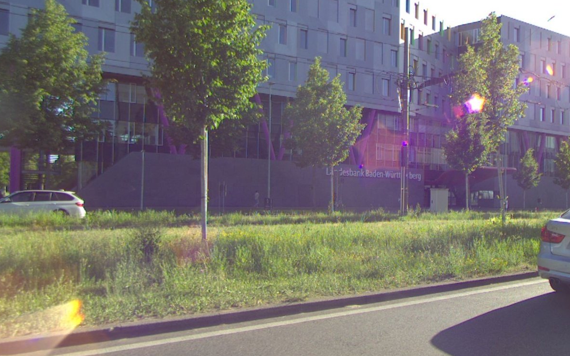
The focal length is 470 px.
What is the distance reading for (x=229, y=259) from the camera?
855 cm

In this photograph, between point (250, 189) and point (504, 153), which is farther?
point (504, 153)

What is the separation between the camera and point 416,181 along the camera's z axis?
6151 cm

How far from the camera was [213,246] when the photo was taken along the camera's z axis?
30.9 feet

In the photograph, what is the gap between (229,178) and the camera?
4921 cm

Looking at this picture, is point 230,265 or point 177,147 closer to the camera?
point 230,265

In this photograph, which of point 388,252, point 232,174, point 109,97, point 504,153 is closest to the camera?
point 388,252

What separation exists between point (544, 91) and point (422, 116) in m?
27.6

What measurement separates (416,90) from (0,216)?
189 feet

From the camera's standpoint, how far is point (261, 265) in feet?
24.9

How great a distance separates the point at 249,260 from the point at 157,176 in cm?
3992

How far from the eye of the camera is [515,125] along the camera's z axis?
237ft

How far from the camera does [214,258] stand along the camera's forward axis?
777 centimetres

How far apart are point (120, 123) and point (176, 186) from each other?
32.4 feet

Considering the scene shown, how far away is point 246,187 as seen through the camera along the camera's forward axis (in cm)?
5014

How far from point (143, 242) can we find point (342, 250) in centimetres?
362

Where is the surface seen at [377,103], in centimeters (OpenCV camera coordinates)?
(1144, -886, 5818)

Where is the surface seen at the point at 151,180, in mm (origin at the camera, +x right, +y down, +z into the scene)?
(-12631, 283, 45516)

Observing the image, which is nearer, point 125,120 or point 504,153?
point 125,120

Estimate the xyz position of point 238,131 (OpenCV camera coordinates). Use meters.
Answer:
(-3.65, -3.54, 37.46)

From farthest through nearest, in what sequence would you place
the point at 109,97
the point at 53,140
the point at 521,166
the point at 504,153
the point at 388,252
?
the point at 504,153 > the point at 521,166 > the point at 109,97 > the point at 53,140 > the point at 388,252

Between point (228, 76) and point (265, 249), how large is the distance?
4109mm

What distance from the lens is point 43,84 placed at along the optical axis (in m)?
29.3
